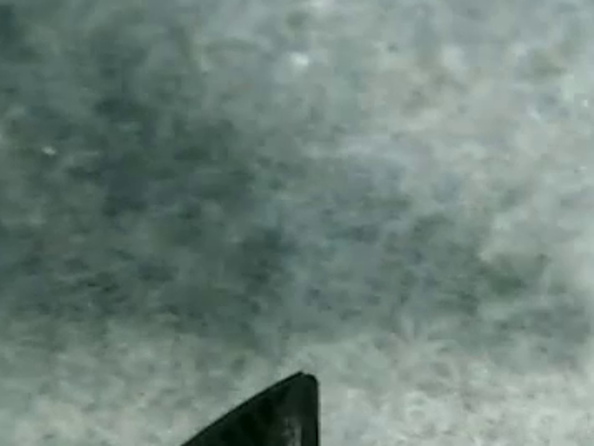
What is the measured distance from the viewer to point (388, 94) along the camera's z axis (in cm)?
12.2

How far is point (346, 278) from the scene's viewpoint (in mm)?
128

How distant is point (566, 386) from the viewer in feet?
0.421

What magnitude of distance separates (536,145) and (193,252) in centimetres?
6.0

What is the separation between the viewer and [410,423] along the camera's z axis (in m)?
0.132

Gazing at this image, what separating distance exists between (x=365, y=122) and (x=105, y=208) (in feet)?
0.150

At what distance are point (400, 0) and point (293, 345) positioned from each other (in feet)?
0.198

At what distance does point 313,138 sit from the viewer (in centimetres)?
12.5

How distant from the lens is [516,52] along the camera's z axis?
11.9 cm

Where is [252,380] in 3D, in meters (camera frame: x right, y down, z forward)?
(-0.008, 0.028, 0.133)

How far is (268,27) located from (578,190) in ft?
0.188

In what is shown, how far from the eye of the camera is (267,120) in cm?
12.5

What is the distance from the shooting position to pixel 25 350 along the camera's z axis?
136 mm

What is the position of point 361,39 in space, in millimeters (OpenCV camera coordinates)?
(10, -30, 121)

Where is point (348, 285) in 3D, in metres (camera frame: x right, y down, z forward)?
(0.009, 0.011, 0.128)

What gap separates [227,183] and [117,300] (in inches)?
1.11

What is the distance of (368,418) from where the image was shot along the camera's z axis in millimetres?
133

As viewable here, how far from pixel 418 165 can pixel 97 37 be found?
5.5cm
